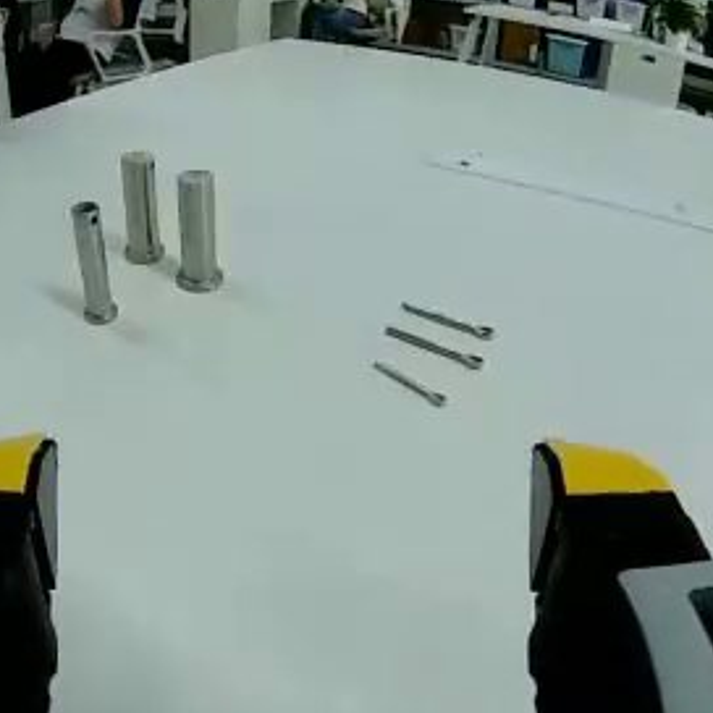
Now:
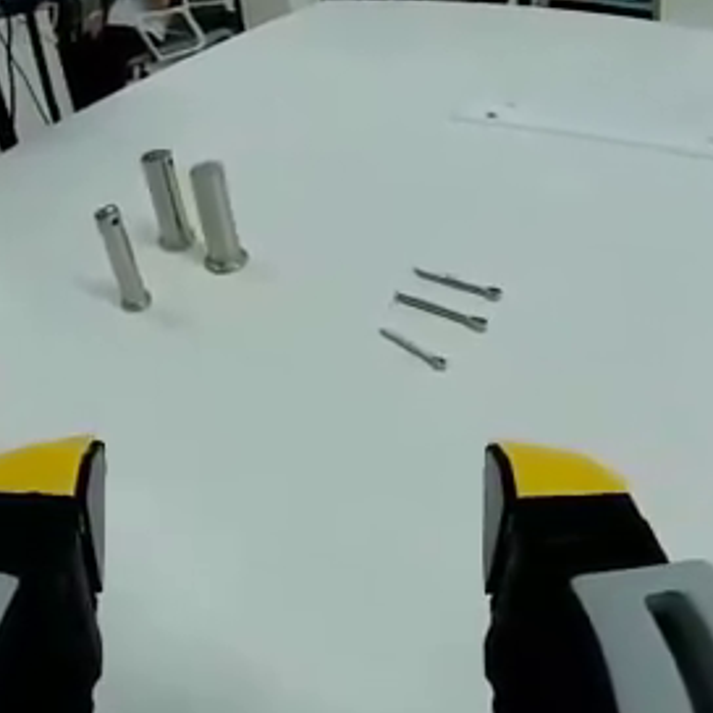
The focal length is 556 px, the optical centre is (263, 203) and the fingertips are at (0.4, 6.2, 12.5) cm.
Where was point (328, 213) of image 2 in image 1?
[309, 240]
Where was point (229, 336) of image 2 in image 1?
[204, 356]
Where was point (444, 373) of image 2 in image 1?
[441, 409]
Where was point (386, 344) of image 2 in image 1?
[379, 377]
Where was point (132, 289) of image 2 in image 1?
[98, 299]
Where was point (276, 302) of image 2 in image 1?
[256, 325]
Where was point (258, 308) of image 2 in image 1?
[236, 329]
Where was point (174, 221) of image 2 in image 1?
[145, 232]
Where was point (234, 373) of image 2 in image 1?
[218, 397]
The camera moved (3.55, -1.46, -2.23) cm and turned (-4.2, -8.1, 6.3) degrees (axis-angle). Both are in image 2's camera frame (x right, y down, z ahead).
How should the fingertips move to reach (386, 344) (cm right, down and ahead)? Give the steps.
Match in image 1: (379, 377)
Lens distortion: small
Without the rotation = (379, 377) rotated by (4.2, 8.1, -6.3) degrees = (478, 321)
Parallax in x = 478 - 386 = 92 px
Pixels from centre = 478 - 263 = 215 px
Depth = (focal length * move right - pixels from centre * move ahead) / parallax = (556 * 3.55 - 215 * (-2.23)) / 92 = (1973.8 - (-479.45)) / 92 = 2453.25 / 92 = 26.7 cm
Right of the camera ≈ 6.1 cm
Down from the camera ≈ 7.1 cm
Offset = (right, down, depth) - fingertips = (6.1, 7.1, 26.7) - (0.4, 6.2, 12.5) = (5.7, 0.9, 14.2) cm
If I closed now, would that point be between the fingertips? no
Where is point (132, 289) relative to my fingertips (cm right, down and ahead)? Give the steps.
Match in image 1: (98, 299)
Lens distortion: small
Without the rotation = (98, 299) rotated by (4.2, 8.1, -6.3) degrees = (191, 268)
Parallax in x = 191 - 132 = 59 px
Pixels from centre = 191 - 263 = -72 px
Depth = (focal length * move right - pixels from centre * move ahead) / parallax = (556 * 3.55 - (-72) * (-2.23)) / 59 = (1973.8 - 160.56) / 59 = 1813.24 / 59 = 30.7 cm
Right of the camera ≈ -7.5 cm
Down from the camera ≈ 4.9 cm
Offset = (right, down, depth) - fingertips = (-7.5, 4.9, 30.7) - (0.4, 6.2, 12.5) = (-7.9, -1.3, 18.2) cm
If I closed now, would that point be between the fingertips? no
